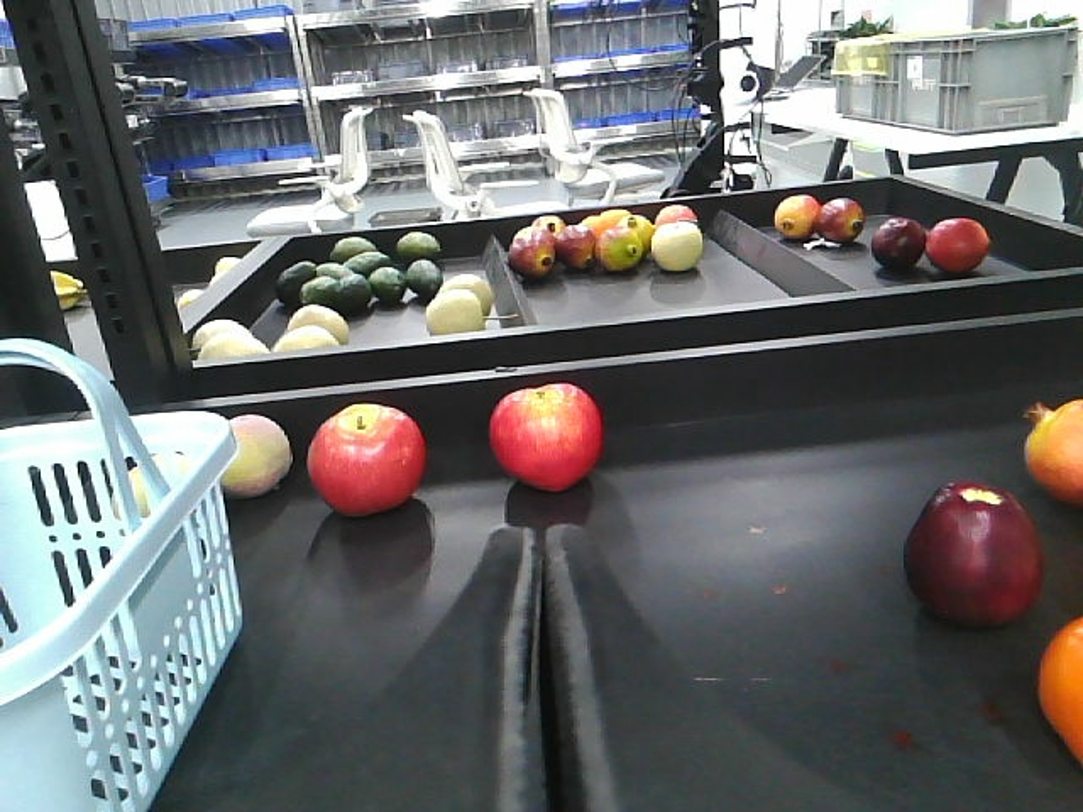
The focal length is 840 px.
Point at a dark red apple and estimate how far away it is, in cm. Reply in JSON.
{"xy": [972, 557], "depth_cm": 48.9}
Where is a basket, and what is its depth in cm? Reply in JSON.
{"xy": [119, 601], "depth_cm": 38.5}
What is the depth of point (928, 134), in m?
2.141
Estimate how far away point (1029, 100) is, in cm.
201.2
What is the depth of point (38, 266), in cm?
85.6
